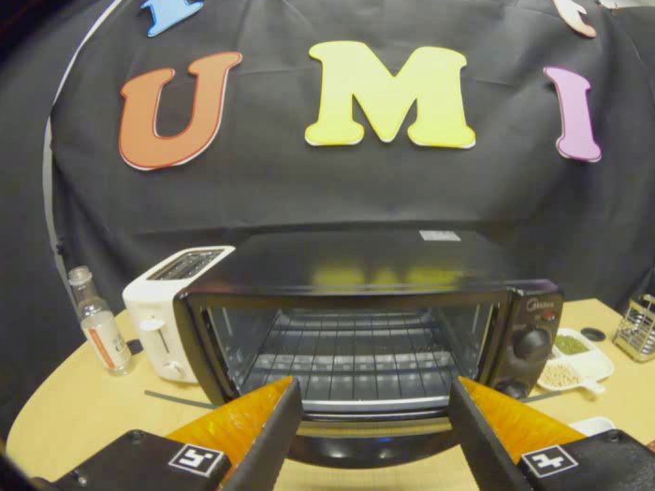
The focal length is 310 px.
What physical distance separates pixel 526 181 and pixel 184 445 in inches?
28.42

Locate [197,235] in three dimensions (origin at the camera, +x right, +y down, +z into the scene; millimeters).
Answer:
(-272, -30, 602)

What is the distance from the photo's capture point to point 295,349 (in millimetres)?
364

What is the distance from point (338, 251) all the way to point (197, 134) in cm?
46.9

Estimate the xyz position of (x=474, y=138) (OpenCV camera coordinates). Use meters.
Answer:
(0.297, -0.269, 0.558)

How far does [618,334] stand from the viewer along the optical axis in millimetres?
330

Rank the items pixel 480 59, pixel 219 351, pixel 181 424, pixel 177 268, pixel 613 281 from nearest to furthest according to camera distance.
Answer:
pixel 219 351, pixel 181 424, pixel 177 268, pixel 480 59, pixel 613 281

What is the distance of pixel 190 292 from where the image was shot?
0.760 ft

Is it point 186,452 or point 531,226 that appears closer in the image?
point 186,452

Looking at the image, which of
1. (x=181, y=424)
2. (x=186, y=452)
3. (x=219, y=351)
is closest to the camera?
(x=186, y=452)

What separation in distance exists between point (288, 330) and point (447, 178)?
446 millimetres

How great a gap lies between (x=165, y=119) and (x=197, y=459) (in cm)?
71.9

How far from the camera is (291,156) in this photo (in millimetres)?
578

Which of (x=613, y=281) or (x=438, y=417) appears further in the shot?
(x=613, y=281)

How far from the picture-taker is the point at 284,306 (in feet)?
0.725

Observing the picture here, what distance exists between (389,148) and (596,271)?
0.668 metres

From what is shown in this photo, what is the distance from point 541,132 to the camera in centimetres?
53.1

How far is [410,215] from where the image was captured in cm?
58.2

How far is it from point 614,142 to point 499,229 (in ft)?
1.702

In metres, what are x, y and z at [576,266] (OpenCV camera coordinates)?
(0.629, 0.043, 0.592)

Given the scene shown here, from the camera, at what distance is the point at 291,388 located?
0.446ft

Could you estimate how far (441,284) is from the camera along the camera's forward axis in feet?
0.719

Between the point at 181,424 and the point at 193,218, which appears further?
the point at 193,218
